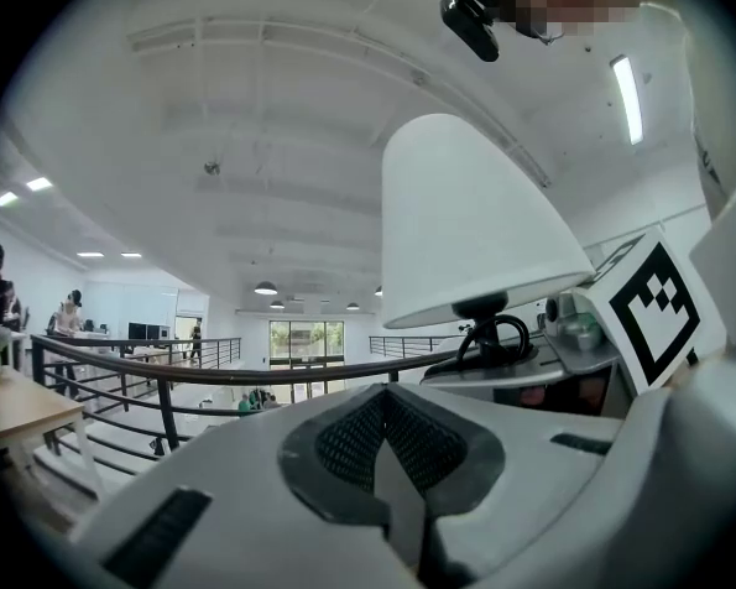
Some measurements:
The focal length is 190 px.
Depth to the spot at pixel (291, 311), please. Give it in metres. That's 7.22 m.
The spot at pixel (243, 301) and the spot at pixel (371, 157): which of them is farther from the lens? That would be the spot at pixel (243, 301).
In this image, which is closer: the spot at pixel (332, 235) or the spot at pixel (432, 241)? The spot at pixel (432, 241) sits closer.
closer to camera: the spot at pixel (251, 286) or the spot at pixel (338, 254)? Looks like the spot at pixel (338, 254).
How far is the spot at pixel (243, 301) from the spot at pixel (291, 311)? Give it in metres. Estimated: 1.92 m.
